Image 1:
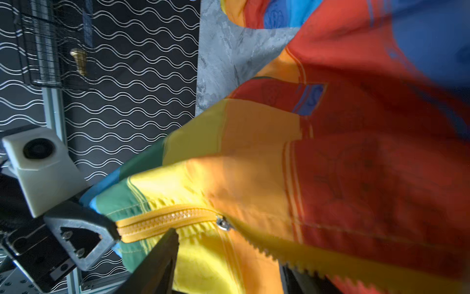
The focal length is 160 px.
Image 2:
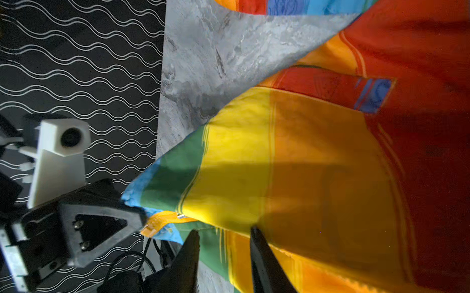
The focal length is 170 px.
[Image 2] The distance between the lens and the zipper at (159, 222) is 14.5 cm.
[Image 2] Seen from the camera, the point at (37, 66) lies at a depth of 35.2 cm.
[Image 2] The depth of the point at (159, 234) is 15.4 cm.
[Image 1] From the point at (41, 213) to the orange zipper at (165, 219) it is 14.2 cm.
